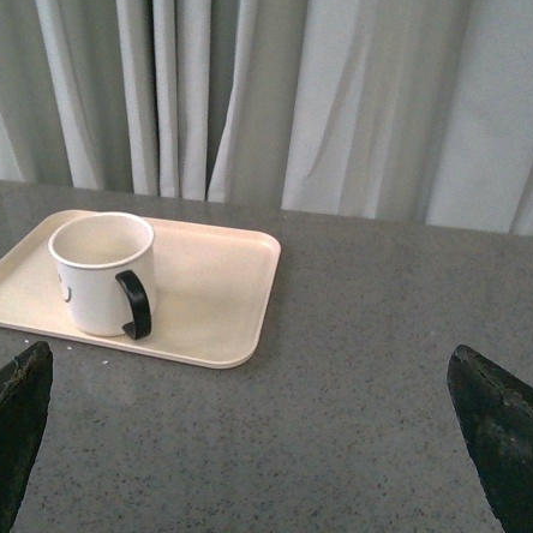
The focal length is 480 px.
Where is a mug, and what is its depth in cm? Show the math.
Pixel: (103, 250)
Opposite edges: (100, 214), (104, 335)
Size in pixels = sqrt((104 - 100)^2 + (335 - 214)^2) = 121 px
Actual size ≈ 11.9 cm
Depth = focal length * actual size / size in pixels = 480 * 11.9 / 121 = 47.2 cm
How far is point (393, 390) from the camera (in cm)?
39.5
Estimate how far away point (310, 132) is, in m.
0.578
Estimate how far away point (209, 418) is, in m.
0.374
